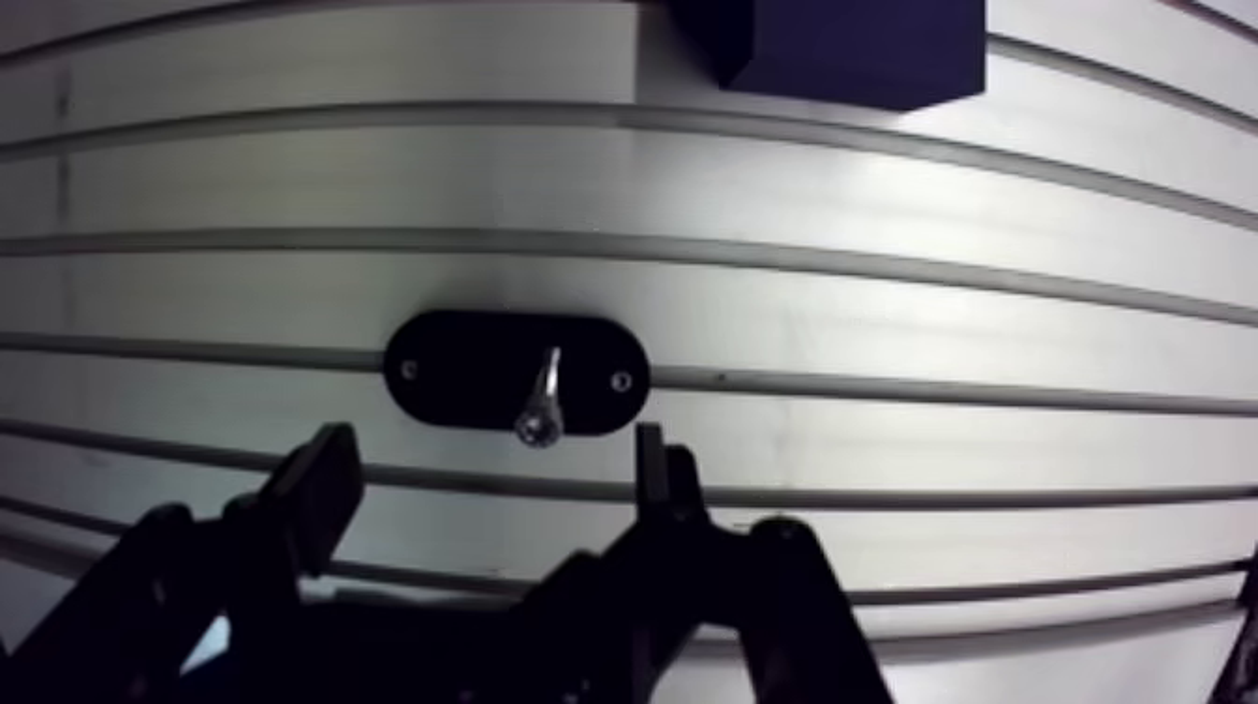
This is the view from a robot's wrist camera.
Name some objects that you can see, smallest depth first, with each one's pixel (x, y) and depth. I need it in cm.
1. dark blue box: [890, 55], 18.5 cm
2. metal hook: [540, 424], 23.1 cm
3. black oval wall plate: [467, 369], 26.9 cm

